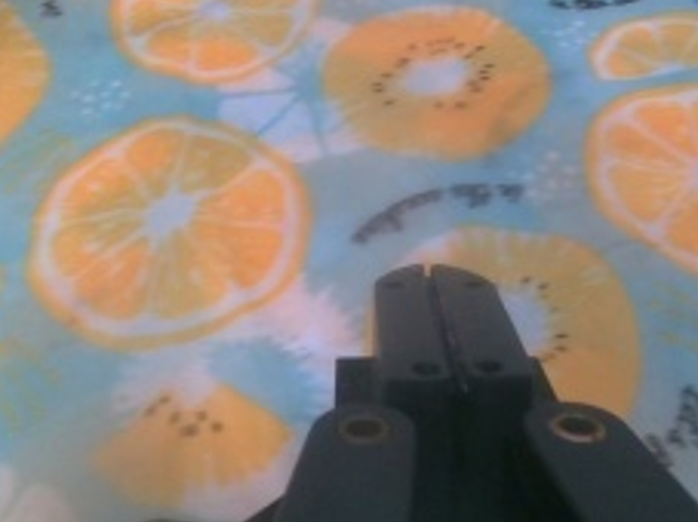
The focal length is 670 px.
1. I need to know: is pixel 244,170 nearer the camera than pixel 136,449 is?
No
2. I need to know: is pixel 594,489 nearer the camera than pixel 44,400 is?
Yes
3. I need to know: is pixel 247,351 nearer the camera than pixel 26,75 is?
Yes
